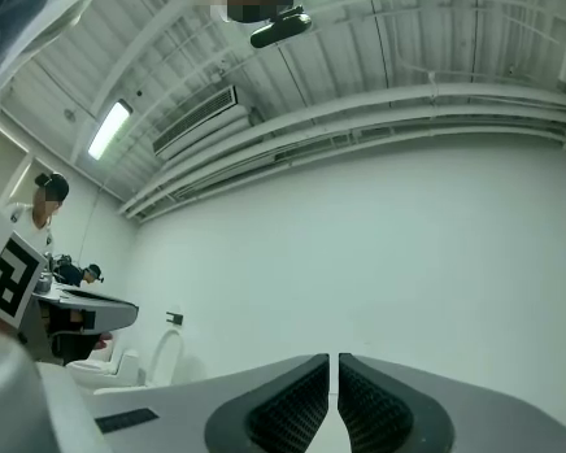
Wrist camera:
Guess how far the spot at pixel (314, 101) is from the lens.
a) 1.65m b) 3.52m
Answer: a
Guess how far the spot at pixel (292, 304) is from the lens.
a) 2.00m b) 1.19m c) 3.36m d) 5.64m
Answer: b
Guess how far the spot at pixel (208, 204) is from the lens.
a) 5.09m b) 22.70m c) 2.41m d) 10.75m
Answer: c
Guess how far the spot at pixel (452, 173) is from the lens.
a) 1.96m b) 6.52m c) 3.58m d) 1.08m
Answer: d
